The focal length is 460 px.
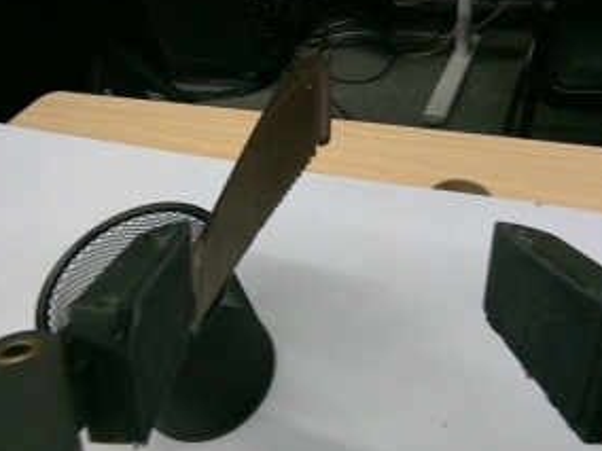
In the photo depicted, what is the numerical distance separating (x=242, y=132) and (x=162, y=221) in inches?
9.98

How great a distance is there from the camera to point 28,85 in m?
1.398

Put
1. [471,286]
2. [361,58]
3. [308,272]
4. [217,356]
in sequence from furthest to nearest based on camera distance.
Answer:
[361,58] > [308,272] > [471,286] > [217,356]

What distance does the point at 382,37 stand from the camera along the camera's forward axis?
1.773 meters

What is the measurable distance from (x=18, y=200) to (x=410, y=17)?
1816 millimetres

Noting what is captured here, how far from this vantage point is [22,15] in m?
1.334

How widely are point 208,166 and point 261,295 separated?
0.504 feet

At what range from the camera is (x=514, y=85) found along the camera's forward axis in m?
1.469

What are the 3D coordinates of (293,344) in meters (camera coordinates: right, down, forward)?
(-0.004, 0.071, 0.276)

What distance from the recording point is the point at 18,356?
61mm

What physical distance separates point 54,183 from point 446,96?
126.3 centimetres

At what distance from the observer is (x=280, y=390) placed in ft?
0.846

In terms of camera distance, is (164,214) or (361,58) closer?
(164,214)

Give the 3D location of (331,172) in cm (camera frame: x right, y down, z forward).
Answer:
(2.7, -4.6, 40.4)

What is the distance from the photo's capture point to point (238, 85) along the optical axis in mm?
1724

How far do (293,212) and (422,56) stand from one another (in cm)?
152.9

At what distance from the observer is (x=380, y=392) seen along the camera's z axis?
0.246 meters

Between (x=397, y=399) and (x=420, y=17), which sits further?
(x=420, y=17)

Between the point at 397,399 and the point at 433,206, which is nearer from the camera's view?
the point at 397,399

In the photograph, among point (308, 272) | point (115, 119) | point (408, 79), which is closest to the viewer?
point (308, 272)

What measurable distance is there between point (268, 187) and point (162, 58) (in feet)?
5.135

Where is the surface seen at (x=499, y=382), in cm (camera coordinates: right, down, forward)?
(10.3, 8.2, 23.9)

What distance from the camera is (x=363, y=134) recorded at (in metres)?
0.432
